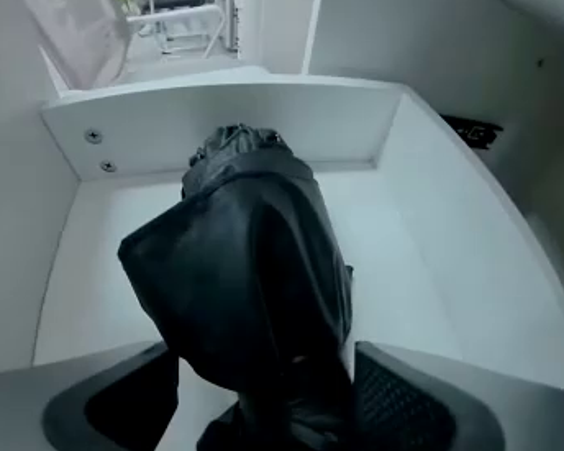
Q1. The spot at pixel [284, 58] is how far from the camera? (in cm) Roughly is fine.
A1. 70

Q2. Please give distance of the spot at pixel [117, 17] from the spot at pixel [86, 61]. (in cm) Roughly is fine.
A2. 21

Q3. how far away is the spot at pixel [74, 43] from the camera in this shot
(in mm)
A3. 312

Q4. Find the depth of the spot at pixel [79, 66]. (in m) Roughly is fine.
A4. 0.35

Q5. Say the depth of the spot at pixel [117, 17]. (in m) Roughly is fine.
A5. 0.45

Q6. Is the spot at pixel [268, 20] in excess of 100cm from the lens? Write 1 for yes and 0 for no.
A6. 0

